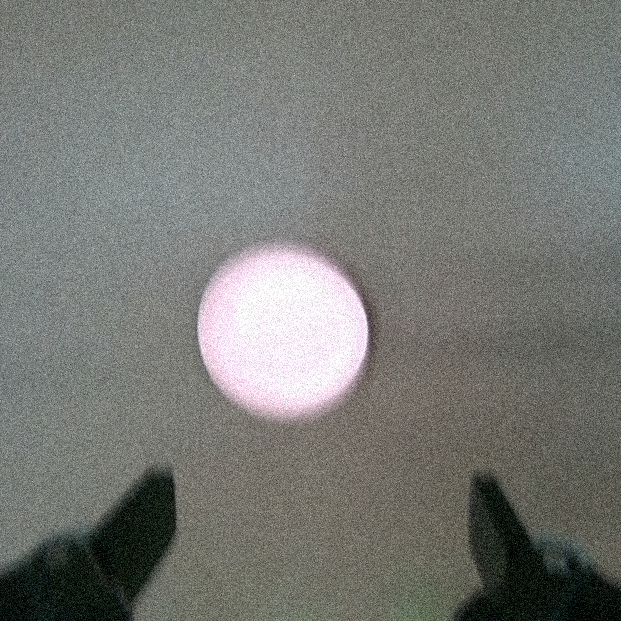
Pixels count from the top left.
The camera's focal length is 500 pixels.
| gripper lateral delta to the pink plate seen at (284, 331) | left: 7.5 cm |
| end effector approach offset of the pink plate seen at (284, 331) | 43.7 cm |
